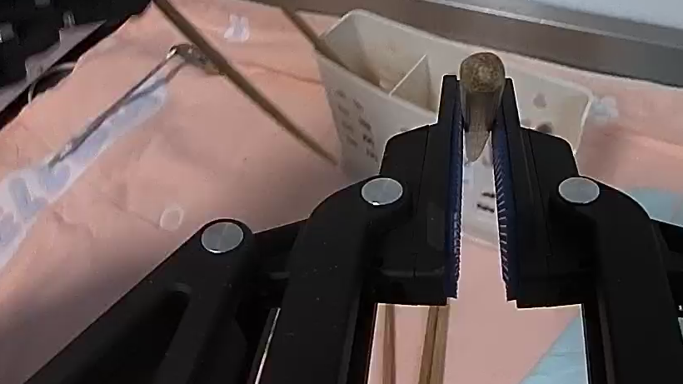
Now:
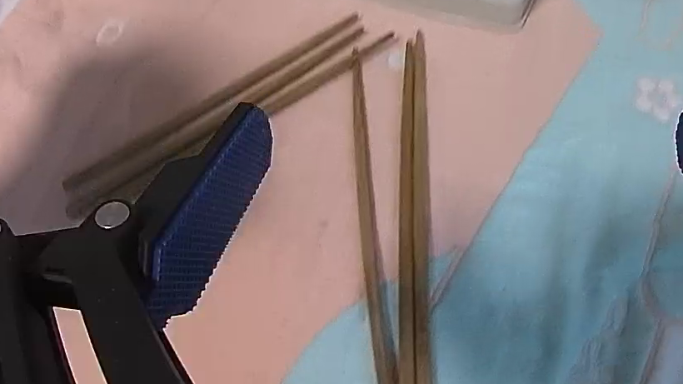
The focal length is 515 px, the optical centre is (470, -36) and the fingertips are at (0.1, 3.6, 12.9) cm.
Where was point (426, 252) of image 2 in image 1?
out of view
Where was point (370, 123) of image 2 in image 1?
[397, 346]
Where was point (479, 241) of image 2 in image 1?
out of view
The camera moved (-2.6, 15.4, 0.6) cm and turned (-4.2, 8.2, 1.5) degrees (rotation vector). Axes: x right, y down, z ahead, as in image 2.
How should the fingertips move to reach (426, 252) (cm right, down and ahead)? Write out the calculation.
In image 1: out of view, so can't triangulate
Depth ≈ 22.4 cm
Right of the camera ≈ -2.2 cm
Down from the camera ≈ 14.2 cm
From the fingertips = (right, down, depth) - fingertips = (-2.2, 14.2, 22.4) - (0.1, 3.6, 12.9) = (-2.3, 10.6, 9.5) cm
Between the fingers? no
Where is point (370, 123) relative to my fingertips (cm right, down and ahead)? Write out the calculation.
In image 1: (397, 346)
Lens distortion: too large to triangulate
Depth ≈ 29.0 cm
Right of the camera ≈ -5.9 cm
Down from the camera ≈ 9.4 cm
From the fingertips = (right, down, depth) - fingertips = (-5.9, 9.4, 29.0) - (0.1, 3.6, 12.9) = (-6.0, 5.8, 16.1) cm
Between the fingers? no
